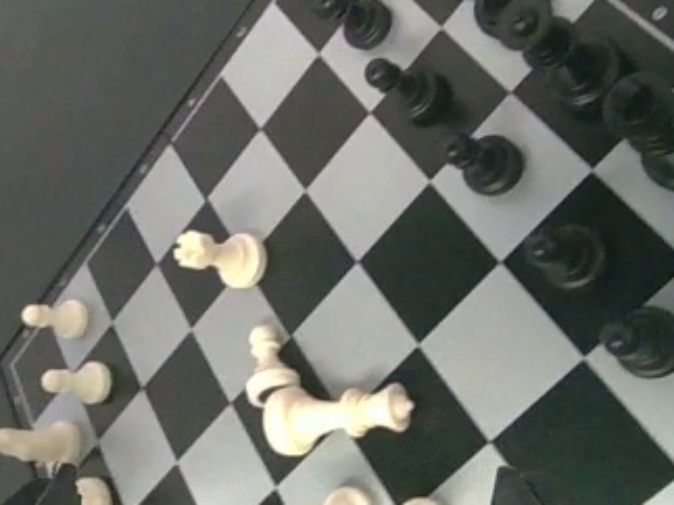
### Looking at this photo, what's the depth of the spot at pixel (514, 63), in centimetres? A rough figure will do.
22 centimetres, roughly.

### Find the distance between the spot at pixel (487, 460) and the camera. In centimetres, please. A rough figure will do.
Roughly 20 centimetres from the viewpoint.

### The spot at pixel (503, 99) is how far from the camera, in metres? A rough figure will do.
0.22 metres.

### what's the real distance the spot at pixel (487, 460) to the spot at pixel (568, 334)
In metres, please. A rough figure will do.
Roughly 0.04 metres in a straight line.

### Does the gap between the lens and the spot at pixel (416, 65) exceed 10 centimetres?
Yep.

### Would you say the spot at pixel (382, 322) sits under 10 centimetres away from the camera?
Nope.

